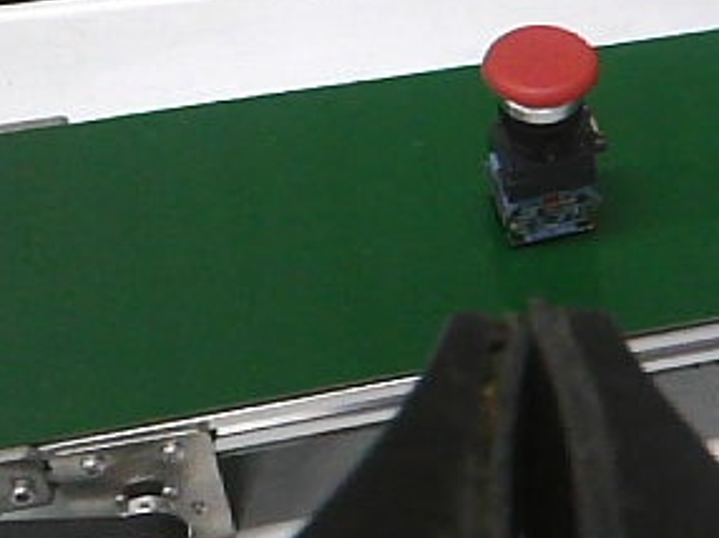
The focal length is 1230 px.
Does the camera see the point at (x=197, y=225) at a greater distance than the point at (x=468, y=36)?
nope
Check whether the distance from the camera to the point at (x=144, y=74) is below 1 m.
yep
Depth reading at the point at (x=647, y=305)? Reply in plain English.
The estimated depth of the point at (x=647, y=305) from the camera is 0.417 m.
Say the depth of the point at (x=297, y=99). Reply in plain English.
The camera's distance to the point at (x=297, y=99) comes out to 0.503 m.
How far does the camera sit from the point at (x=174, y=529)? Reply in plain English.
In camera coordinates, the point at (x=174, y=529) has a depth of 0.419 m.
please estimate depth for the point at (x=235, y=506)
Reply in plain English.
The photo places the point at (x=235, y=506) at a depth of 0.468 m.
